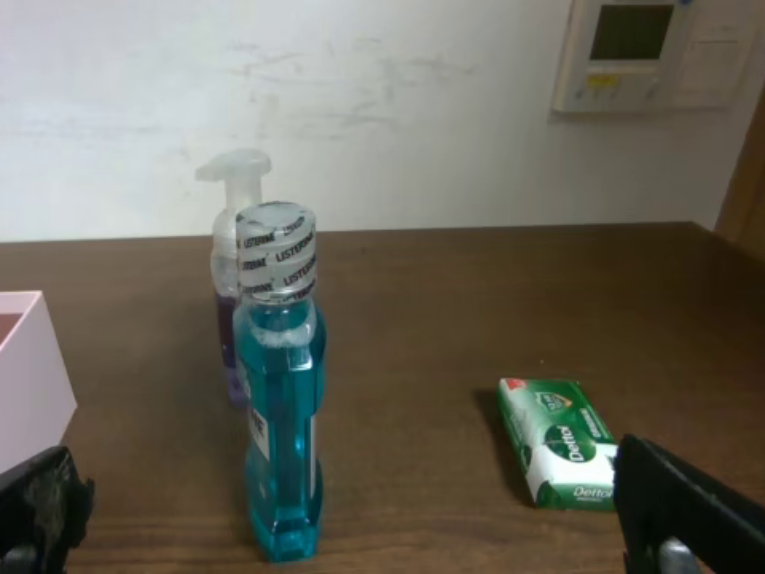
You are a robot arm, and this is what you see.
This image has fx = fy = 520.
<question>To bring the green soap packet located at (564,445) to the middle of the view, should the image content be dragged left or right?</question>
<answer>left</answer>
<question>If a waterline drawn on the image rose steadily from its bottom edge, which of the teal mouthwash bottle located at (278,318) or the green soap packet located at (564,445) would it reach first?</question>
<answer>the green soap packet</answer>
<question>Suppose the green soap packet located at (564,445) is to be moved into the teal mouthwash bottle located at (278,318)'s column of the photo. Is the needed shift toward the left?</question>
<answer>yes</answer>
